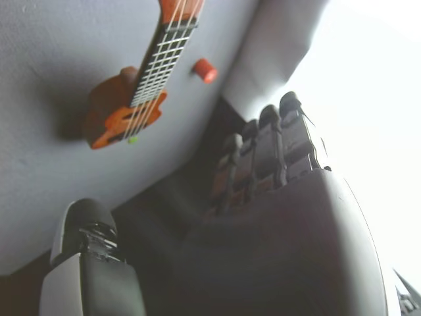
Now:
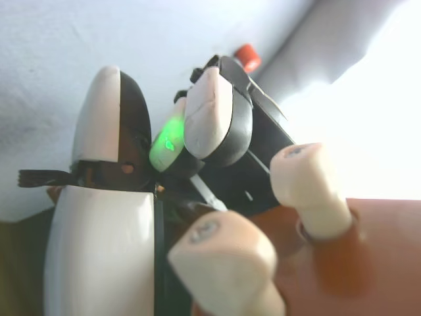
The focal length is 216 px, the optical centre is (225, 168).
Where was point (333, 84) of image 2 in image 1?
[287, 83]
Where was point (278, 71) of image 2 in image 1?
[239, 79]
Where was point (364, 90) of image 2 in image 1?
[317, 80]
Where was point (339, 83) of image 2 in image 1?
[294, 79]
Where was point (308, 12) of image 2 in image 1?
[251, 21]
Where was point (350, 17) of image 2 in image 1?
[288, 18]
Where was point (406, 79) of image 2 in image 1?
[351, 63]
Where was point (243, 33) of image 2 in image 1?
[195, 49]
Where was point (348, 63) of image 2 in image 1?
[297, 59]
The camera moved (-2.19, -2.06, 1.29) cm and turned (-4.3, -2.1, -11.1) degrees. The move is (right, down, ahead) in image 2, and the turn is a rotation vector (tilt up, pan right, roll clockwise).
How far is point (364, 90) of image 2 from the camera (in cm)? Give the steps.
In image 1: (317, 80)
Lens distortion: small
With the camera's turn undone = (317, 80) rotated by (4.3, 2.1, 11.1) degrees = (347, 80)
Parallax in x = 347 - 364 = -17 px
Pixels from centre = 347 - 225 = 122 px
Depth = (focal length * move right - pixels from centre * move ahead) / parallax = (216 * (-2.19) - 122 * 1.29) / (-17) = (-473.04 - 157.38) / (-17) = -630.42 / (-17) = 37.1 cm
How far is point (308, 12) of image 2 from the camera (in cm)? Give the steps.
In image 1: (251, 21)
Lens distortion: small
With the camera's turn undone = (251, 21) rotated by (4.3, 2.1, 11.1) degrees = (292, 4)
Parallax in x = 292 - 308 = -16 px
Pixels from centre = 292 - 225 = 67 px
Depth = (focal length * move right - pixels from centre * move ahead) / parallax = (216 * (-2.19) - 67 * 1.29) / (-16) = (-473.04 - 86.43) / (-16) = -559.47 / (-16) = 35.0 cm
